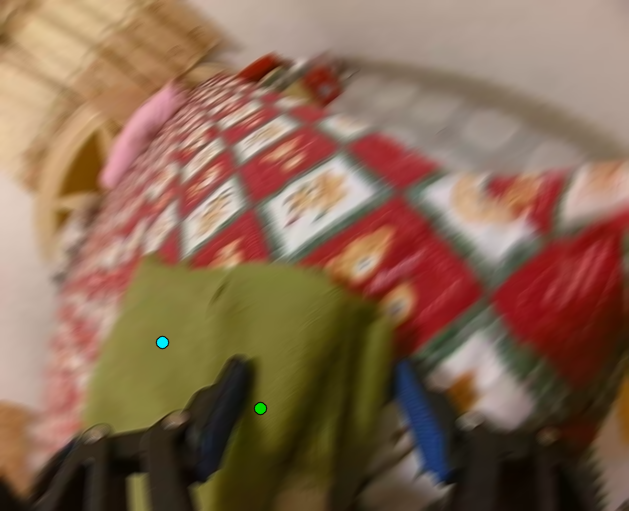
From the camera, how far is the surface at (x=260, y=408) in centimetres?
9.2 centimeters
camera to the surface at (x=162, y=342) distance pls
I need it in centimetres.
14.6 centimeters
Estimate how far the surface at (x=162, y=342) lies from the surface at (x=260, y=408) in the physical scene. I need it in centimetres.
8.7 centimeters
